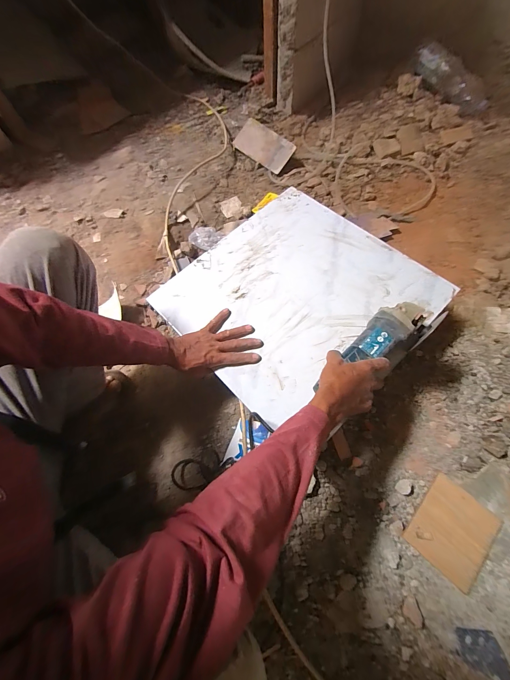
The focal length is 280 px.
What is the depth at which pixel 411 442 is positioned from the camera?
2.008ft

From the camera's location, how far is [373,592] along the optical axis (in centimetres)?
51.1

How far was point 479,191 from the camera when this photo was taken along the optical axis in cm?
90.6

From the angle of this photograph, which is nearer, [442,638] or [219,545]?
[219,545]

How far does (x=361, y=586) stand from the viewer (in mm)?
513

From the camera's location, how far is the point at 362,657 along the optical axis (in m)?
0.481

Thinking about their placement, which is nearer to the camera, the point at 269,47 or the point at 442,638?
the point at 442,638

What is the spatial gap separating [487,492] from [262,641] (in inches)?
19.53

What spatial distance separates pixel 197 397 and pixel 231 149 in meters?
0.916

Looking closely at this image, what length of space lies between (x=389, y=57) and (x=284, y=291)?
1370 millimetres

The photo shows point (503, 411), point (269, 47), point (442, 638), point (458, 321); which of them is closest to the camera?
point (442, 638)

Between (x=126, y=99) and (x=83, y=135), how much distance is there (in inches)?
17.47

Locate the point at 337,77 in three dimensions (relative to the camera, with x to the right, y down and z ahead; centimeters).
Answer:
(35.7, -114.4, 122.8)

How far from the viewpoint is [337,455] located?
0.598 m

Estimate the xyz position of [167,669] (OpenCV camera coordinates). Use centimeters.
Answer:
(-6.3, 23.7, 20.5)

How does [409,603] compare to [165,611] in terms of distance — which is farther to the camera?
[409,603]

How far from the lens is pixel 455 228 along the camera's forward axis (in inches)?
33.06

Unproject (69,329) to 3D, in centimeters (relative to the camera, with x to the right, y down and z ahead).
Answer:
(-26.2, -1.4, 39.5)

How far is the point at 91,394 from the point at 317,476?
19.23 inches

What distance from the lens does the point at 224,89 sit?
1204mm

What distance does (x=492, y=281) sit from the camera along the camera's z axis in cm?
74.9

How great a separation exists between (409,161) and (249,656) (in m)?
1.237

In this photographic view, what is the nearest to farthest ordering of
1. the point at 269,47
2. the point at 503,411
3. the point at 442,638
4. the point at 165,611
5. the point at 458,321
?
the point at 165,611, the point at 442,638, the point at 503,411, the point at 458,321, the point at 269,47
